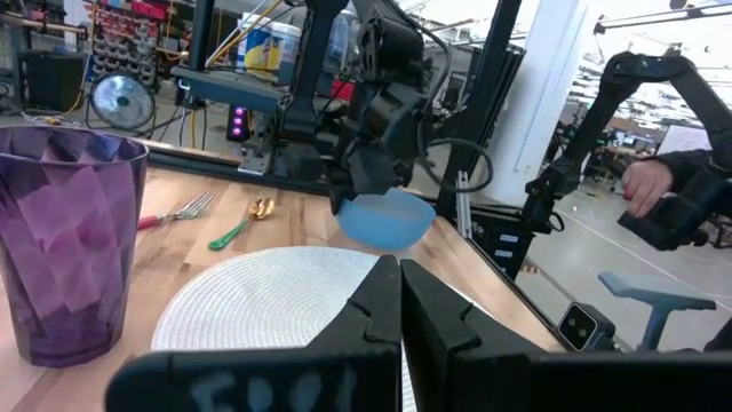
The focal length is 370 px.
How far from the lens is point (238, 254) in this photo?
0.370 meters

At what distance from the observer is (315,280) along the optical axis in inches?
14.25

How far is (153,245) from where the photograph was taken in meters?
0.353

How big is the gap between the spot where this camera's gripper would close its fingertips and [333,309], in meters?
0.236

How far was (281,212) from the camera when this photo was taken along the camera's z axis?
473 mm

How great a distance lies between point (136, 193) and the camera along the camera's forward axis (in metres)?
0.225

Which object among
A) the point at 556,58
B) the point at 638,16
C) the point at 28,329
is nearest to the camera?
the point at 28,329

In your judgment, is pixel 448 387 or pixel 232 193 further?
pixel 232 193

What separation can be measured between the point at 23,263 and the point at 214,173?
1.117 ft

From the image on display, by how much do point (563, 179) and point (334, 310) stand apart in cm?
62.5

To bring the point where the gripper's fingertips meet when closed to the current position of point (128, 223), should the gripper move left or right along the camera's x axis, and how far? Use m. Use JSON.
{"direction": "left", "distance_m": 0.158}

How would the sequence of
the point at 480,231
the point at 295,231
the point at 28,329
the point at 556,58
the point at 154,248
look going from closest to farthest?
the point at 28,329 < the point at 154,248 < the point at 295,231 < the point at 480,231 < the point at 556,58

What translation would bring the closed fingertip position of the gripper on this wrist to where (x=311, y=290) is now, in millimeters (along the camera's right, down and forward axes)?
(-64, 57, 238)

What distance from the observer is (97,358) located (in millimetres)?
237

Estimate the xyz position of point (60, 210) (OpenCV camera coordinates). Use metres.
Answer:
(-0.167, 0.000, 0.197)

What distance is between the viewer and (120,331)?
0.824 ft

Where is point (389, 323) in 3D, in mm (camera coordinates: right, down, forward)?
(4, 21, 67)

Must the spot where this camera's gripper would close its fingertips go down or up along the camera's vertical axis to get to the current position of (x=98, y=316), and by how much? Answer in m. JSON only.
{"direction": "down", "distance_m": 0.048}

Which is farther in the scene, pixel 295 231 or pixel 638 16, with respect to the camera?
pixel 638 16

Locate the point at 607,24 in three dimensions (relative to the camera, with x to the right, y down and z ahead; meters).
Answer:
(2.545, -1.967, 3.905)

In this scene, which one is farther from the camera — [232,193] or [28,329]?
[232,193]

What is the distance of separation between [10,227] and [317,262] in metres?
0.241

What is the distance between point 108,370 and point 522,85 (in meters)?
3.531

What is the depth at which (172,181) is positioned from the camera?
0.478m

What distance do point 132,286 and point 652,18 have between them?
16.536 ft

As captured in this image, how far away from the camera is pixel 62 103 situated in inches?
125.58

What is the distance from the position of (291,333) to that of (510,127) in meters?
3.437
